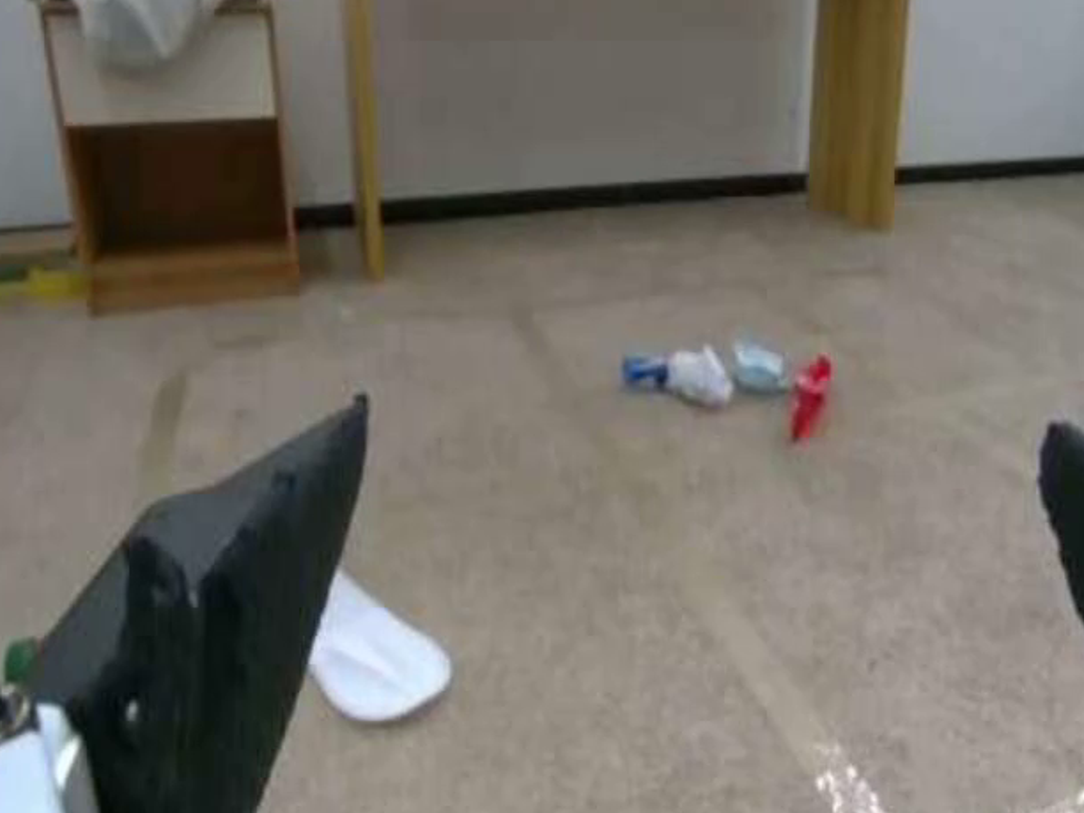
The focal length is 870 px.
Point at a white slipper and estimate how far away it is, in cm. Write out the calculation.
Pixel: (376, 666)
Opposite edges: (334, 705), (398, 621)
Size in pixels = √((398 - 334)² + (705 - 621)²) = 106 px
Physical size ≈ 9.8 cm
Distance = focal length · physical size / size in pixels = 870 · 9.8 / 106 = 80.4 cm
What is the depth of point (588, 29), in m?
2.382
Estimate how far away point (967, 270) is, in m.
2.040
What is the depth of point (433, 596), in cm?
93.6
